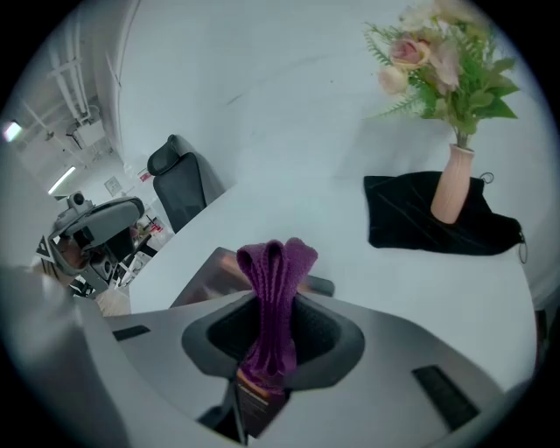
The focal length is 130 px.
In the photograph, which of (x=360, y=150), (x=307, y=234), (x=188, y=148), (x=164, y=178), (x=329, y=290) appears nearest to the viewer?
(x=329, y=290)

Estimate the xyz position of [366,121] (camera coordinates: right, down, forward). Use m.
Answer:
(0.195, -0.234, 0.222)

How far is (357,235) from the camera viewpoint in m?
0.197

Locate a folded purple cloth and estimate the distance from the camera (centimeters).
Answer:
(273,270), 9.7 centimeters

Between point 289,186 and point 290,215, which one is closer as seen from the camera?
point 290,215

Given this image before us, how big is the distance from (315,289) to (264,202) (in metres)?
0.271

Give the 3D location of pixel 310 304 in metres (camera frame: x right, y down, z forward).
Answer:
(0.021, 0.055, 0.082)

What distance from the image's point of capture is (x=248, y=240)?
10.47 inches

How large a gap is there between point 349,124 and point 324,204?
0.672ft

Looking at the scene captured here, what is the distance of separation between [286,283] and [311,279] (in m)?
0.083

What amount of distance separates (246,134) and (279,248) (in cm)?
45.4

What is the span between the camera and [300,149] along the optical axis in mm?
354

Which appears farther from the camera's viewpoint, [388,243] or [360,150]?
[360,150]

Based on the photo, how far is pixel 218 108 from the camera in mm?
358

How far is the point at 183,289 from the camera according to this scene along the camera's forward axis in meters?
0.207

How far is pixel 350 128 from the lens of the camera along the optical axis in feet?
0.823

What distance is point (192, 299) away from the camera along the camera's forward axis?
7.24 inches

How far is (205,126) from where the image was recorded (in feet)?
1.444
